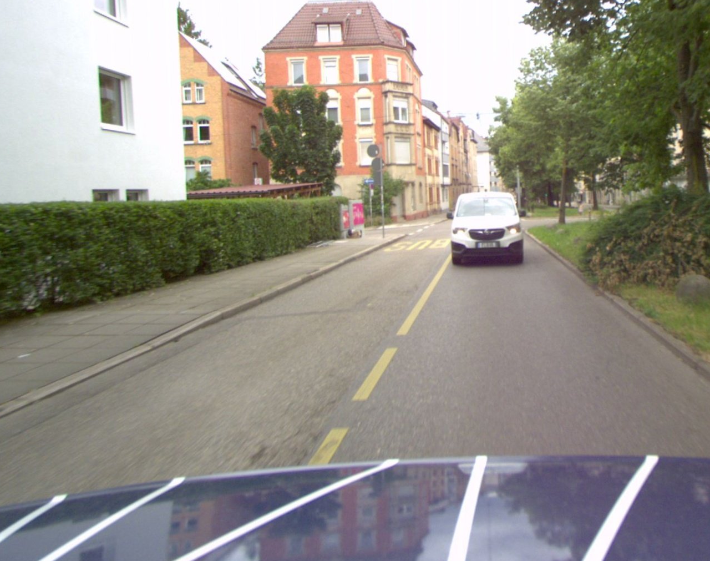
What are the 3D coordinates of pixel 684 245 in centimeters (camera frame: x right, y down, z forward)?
(502, -45, 678)

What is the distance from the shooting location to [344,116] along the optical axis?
39.2 metres

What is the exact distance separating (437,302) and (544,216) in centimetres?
2806

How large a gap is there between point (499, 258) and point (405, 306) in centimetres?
394

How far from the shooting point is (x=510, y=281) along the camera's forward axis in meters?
9.68

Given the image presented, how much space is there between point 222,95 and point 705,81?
39493 mm

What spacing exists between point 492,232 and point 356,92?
29.7m

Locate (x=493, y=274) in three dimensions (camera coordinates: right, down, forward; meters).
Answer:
(3.03, -0.07, 10.61)

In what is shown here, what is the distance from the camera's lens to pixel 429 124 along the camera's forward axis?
171 ft

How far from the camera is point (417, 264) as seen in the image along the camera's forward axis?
1388 centimetres

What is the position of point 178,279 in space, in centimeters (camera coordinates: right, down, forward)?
(-360, -12, 1249)

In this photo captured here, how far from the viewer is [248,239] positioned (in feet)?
47.5

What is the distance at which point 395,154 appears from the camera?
38.3 meters

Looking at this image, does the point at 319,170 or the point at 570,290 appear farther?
the point at 319,170

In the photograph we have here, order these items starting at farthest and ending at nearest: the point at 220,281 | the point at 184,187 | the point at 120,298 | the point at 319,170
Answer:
the point at 319,170 → the point at 184,187 → the point at 220,281 → the point at 120,298

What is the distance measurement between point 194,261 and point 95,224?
299cm

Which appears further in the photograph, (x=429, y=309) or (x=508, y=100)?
(x=508, y=100)

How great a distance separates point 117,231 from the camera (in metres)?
10.0

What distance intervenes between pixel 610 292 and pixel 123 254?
834 cm

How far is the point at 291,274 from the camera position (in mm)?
13179

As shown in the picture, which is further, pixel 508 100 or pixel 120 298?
pixel 508 100

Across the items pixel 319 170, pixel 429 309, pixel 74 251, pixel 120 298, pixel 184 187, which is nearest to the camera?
pixel 429 309

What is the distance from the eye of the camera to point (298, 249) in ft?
62.0
